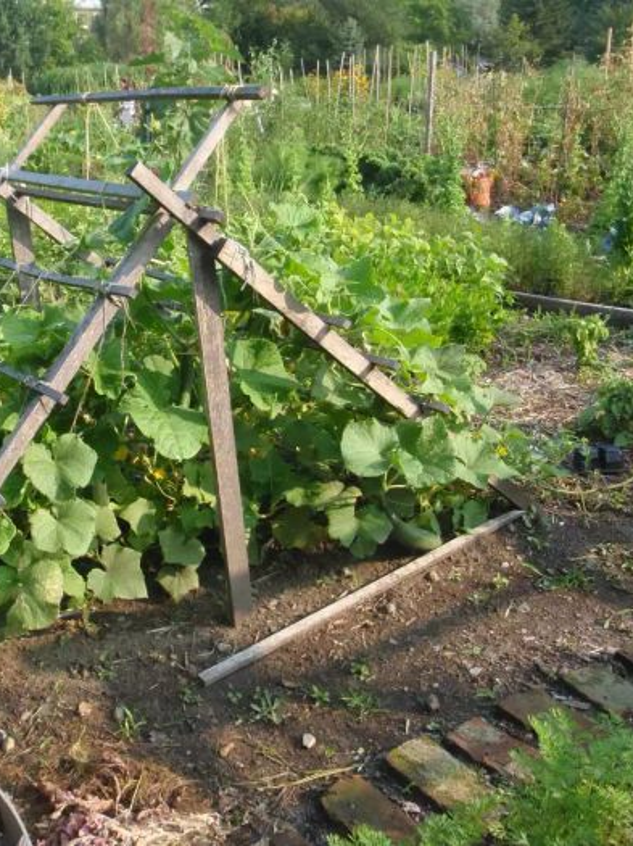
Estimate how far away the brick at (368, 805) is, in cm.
244.3
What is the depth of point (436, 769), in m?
2.543
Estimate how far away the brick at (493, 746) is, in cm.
263.3
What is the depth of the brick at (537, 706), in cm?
277.7
